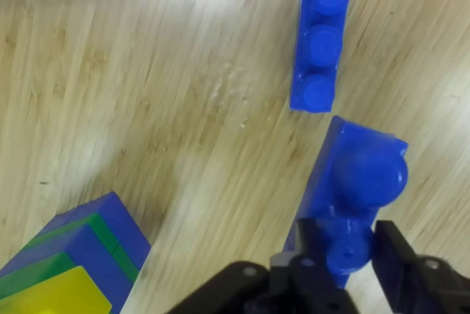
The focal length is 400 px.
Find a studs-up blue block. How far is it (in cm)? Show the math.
Location: (321, 74)
Edge pixels: (295, 52), (339, 57)
Apparent span = √((339 − 295)² + (57 − 52)²) = 44 px
Actual span ≈ 2.8 cm
Depth = focal length × actual span / apparent span = 400 × 2.8 / 44 = 25.5 cm
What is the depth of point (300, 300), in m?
0.10
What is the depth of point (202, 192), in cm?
34.4
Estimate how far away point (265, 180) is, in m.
0.34
